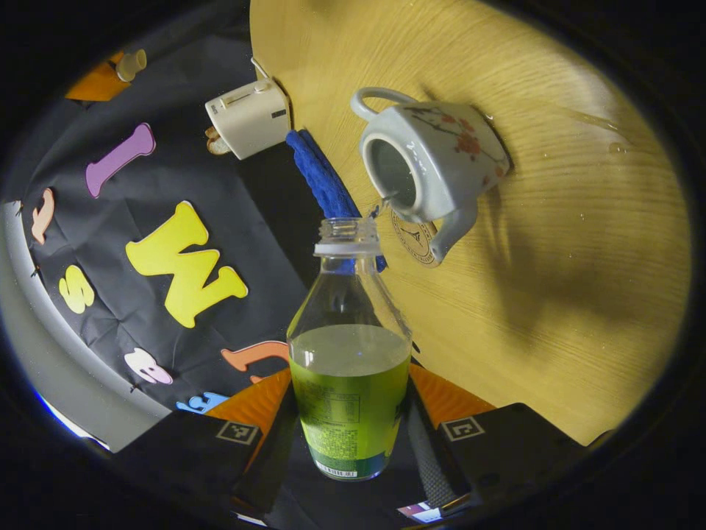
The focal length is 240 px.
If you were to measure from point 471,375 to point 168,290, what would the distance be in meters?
0.764

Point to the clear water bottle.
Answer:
[349, 368]

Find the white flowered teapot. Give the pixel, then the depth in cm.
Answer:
[446,158], 8.4 cm

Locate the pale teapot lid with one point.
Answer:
(131, 65)

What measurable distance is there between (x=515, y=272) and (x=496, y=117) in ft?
0.400

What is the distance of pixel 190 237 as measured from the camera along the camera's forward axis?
505 millimetres

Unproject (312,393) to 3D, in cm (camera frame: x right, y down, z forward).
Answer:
(-1.7, 6.4, 8.9)

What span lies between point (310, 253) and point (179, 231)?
1.214 feet

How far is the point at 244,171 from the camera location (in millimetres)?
508

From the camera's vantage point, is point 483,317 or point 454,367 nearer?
point 483,317

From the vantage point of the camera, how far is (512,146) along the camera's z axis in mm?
91

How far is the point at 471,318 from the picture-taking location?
23.7cm

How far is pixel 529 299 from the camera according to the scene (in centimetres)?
14.1

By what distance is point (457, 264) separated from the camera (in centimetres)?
21.1

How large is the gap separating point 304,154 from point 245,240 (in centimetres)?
30.1

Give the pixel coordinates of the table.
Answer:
[612, 147]

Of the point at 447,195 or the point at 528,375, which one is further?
the point at 528,375

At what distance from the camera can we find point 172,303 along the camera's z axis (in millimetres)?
529

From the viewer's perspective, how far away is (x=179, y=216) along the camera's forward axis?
0.484 meters

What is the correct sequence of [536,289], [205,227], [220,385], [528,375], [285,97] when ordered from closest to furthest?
[536,289]
[528,375]
[285,97]
[205,227]
[220,385]

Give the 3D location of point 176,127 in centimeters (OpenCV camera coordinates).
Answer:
(-47.8, -43.2, 39.4)

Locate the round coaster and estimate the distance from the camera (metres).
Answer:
[412,237], 0.266 metres
